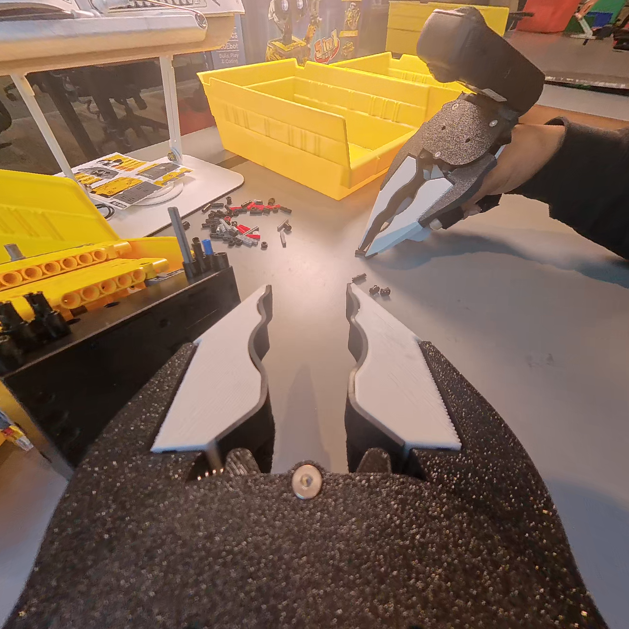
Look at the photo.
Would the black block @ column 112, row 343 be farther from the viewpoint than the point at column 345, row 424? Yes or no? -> No.
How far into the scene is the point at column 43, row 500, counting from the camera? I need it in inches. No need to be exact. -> Around 6 in.
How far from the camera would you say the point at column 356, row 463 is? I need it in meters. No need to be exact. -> Around 0.17 m.
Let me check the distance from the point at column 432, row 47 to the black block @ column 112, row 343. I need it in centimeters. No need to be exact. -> Around 26 cm.
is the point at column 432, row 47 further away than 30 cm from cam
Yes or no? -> No.
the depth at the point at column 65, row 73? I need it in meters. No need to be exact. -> Around 1.43 m.
